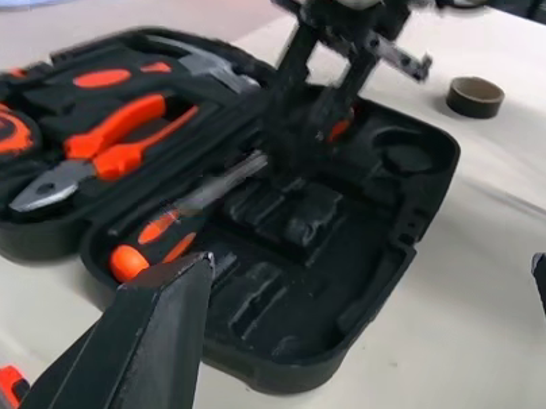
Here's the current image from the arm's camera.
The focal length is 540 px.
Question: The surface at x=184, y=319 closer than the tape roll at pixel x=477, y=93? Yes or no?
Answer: Yes

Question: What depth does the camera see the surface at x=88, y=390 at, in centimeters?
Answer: About 6.2 centimeters from the camera.

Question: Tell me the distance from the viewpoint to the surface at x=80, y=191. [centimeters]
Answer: Looks like 28.4 centimeters.

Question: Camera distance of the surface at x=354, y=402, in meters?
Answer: Looks like 0.218 meters.

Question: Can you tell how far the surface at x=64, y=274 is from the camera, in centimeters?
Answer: The surface at x=64, y=274 sits about 26.2 centimeters away.

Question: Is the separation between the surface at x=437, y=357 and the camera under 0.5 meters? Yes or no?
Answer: Yes

